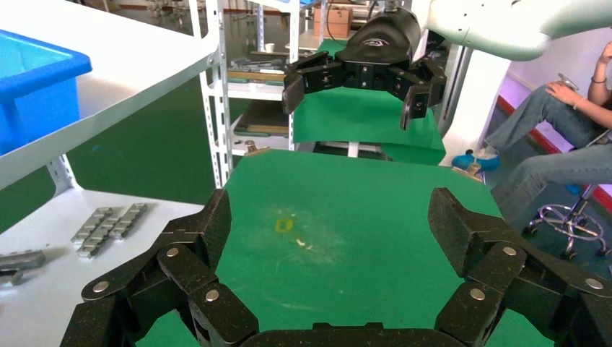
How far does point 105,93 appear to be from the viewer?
366mm

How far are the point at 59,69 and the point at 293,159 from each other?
0.52 meters

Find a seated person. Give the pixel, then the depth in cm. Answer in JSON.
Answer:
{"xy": [570, 123], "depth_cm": 141.9}

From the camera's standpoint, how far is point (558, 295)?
0.09 metres

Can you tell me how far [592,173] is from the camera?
120.4 cm

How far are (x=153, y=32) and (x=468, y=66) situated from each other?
1428 millimetres

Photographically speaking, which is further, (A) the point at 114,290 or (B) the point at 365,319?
(B) the point at 365,319

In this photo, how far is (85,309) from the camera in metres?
0.08

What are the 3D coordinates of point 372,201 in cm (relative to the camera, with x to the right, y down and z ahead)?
(13.4, 4.8, 63.7)

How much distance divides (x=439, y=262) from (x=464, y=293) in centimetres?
47.8

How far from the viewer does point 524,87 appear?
9.013 ft

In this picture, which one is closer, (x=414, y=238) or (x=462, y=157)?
(x=414, y=238)

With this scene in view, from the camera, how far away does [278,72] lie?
1.46m

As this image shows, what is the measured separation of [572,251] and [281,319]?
5.991 feet

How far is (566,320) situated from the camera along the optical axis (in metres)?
0.09

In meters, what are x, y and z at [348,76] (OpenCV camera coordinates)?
(0.042, -0.102, 0.320)

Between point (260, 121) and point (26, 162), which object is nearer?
point (26, 162)

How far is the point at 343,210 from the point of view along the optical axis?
607 millimetres
